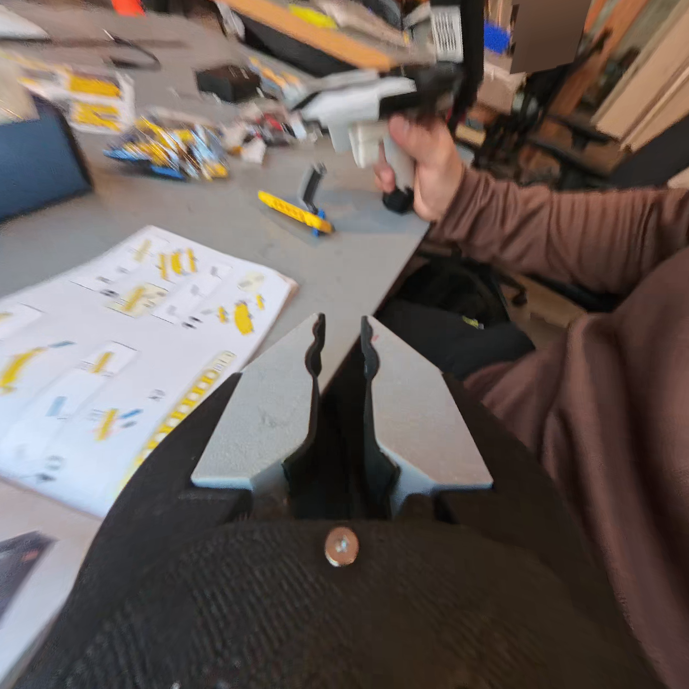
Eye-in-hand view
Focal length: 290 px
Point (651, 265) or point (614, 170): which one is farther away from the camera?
point (614, 170)
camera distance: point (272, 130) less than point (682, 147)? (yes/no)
Yes
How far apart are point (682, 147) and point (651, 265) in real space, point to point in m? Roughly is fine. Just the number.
0.87
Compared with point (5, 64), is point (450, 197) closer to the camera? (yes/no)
No
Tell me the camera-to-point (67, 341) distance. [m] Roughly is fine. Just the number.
0.15
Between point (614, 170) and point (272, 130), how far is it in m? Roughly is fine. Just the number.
1.26
